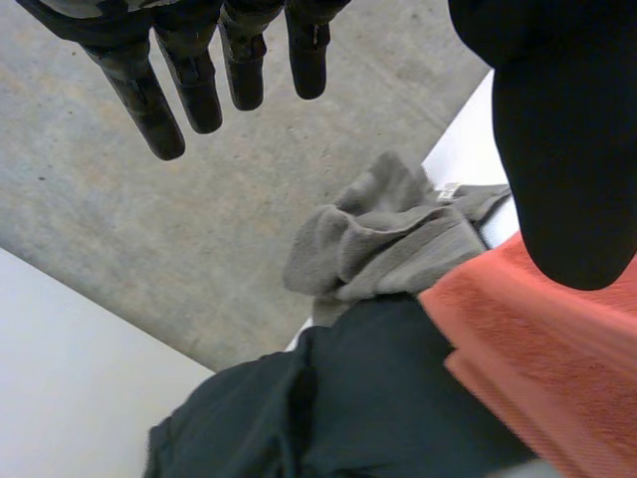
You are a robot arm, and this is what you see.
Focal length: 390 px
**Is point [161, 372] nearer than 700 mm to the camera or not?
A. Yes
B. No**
A. Yes

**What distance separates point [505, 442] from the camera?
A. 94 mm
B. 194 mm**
B. 194 mm

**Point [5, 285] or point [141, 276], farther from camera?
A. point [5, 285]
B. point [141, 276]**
B. point [141, 276]

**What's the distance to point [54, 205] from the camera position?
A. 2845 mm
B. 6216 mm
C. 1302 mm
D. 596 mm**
D. 596 mm

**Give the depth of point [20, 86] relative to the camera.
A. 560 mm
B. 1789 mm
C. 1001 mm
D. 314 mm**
A. 560 mm

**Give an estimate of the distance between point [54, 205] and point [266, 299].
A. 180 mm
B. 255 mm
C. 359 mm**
C. 359 mm

